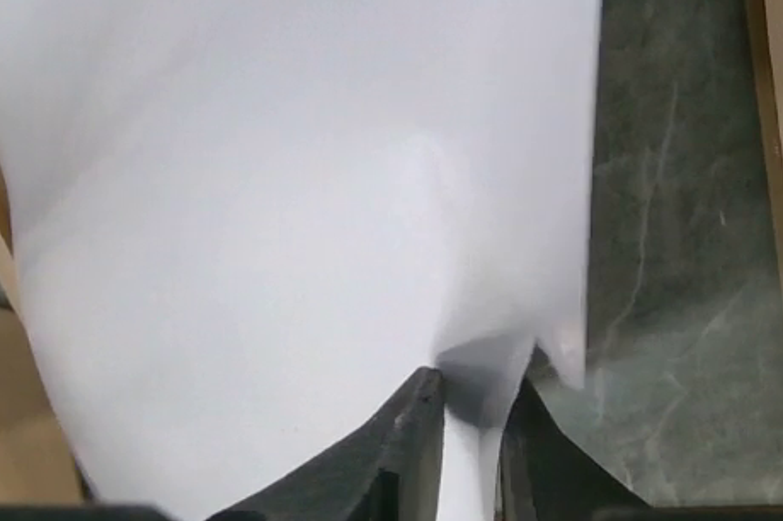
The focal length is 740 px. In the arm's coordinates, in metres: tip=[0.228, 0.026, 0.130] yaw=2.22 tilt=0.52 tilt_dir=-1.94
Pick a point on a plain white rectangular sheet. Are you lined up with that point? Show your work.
Plain white rectangular sheet: at (274, 67)
Going straight down, the gripper lands at: (576, 215)
Error right in the picture ≈ -0.100 m
Error up in the picture ≈ 0.045 m
Picture right, in the arm's axes = (cos(yaw), sin(yaw)) = (cos(2.22), sin(2.22)) = (-0.605, 0.797)
Picture up, in the arm's axes = (-sin(yaw), cos(yaw)) = (-0.797, -0.605)
Move = error right · picture right + error up · picture up = -0.100 · (-0.605, 0.797) + 0.045 · (-0.797, -0.605) = (0.025, -0.107) m
New position = tip + move = (0.228, 0.026) + (0.025, -0.107) = (0.253, -0.081) m
Distance to move = √(0.025² + (-0.107)²) = 0.110 m
Lined up (within 0.02 m)? 0.110 ≥ 0.02, so no
